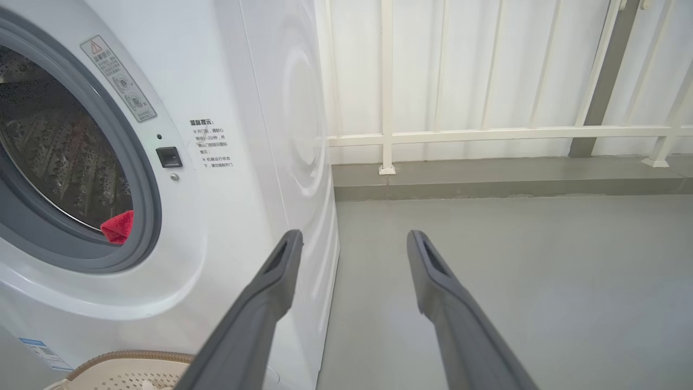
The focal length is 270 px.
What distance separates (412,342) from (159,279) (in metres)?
0.50

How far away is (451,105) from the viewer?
1.13 metres

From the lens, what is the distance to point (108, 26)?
20.5 cm

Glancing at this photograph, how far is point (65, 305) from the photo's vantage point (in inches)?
16.30

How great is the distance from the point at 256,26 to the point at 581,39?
133.5cm

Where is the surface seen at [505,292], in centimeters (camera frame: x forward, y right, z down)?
(67.7, 41.5, 19.8)

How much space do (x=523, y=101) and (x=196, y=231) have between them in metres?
1.30

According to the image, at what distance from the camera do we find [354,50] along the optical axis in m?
1.07

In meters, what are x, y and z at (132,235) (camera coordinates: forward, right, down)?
(0.336, -0.274, 0.026)

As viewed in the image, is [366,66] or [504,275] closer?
[504,275]

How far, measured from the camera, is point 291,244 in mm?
99

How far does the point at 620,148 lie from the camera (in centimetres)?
118.4

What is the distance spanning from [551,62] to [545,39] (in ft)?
0.30

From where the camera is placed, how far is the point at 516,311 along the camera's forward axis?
623mm

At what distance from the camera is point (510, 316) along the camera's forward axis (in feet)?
2.02

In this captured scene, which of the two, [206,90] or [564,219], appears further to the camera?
[564,219]

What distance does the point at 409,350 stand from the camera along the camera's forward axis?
0.57 metres

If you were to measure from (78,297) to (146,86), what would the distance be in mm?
397

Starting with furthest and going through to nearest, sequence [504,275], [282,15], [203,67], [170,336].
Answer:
[504,275] → [170,336] → [282,15] → [203,67]

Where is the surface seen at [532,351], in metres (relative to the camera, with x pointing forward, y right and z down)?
(0.535, 0.389, 0.283)

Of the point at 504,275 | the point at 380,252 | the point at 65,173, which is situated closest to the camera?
the point at 65,173

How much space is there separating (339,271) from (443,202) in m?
0.57

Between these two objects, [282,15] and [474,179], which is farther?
[474,179]
